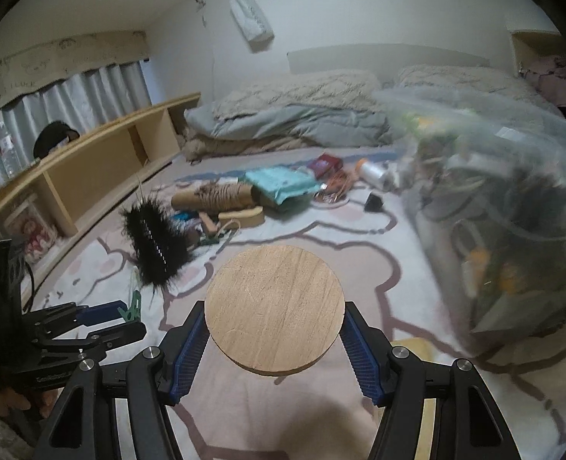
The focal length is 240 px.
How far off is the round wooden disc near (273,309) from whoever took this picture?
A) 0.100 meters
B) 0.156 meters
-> A
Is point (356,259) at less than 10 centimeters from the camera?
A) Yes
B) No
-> B
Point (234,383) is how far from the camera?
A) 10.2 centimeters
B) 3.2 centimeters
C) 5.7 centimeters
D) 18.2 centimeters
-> D
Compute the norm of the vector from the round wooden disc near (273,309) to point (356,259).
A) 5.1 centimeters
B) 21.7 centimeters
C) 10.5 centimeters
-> B
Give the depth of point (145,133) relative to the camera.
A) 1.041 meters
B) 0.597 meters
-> A
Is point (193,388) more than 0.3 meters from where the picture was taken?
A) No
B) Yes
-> A
